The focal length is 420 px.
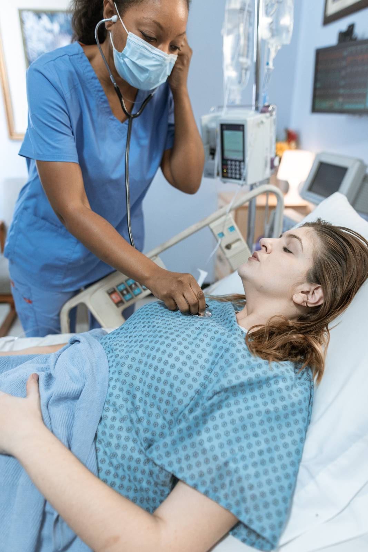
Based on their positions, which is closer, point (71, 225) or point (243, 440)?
point (243, 440)

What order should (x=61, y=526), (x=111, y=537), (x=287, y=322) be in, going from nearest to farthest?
(x=111, y=537), (x=61, y=526), (x=287, y=322)

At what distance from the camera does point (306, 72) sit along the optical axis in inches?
115

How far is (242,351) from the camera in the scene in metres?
0.94

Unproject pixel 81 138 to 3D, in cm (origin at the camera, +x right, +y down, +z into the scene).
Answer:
(-32, -43, 131)

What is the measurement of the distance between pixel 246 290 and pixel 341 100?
1.66 metres

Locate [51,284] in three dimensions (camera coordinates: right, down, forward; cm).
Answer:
(-48, 3, 153)

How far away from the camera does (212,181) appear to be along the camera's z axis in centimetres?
285

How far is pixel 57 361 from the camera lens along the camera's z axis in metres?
1.02

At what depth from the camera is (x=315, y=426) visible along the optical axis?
3.05 feet

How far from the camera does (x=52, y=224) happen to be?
1.46 metres

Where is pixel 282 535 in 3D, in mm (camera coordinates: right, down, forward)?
(194, 509, 821)

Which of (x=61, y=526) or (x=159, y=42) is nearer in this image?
(x=61, y=526)

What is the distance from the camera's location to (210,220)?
1.55 meters

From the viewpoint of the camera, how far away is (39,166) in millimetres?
1168

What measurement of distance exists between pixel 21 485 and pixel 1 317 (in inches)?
93.3

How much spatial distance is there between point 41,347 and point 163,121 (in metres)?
0.87

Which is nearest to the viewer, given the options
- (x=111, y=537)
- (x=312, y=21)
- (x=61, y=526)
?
(x=111, y=537)

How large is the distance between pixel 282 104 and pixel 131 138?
2099mm

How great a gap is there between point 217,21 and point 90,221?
77.9 inches

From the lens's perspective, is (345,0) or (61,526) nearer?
(61,526)

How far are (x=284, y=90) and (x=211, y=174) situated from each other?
5.79ft

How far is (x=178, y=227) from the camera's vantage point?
2.88 meters
